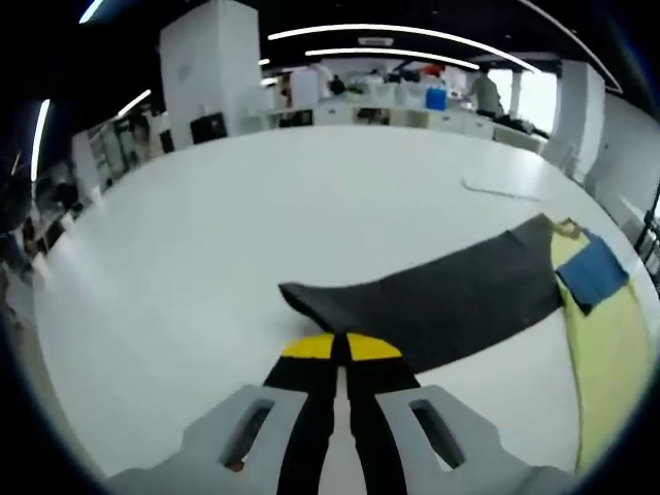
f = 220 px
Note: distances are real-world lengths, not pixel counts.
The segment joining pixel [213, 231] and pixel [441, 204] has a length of 0.381 meters.
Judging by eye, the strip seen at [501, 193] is 0.364 meters from the camera.
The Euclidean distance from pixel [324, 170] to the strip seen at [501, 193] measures 0.395 meters.
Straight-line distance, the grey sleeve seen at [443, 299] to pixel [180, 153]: 1.309 meters.
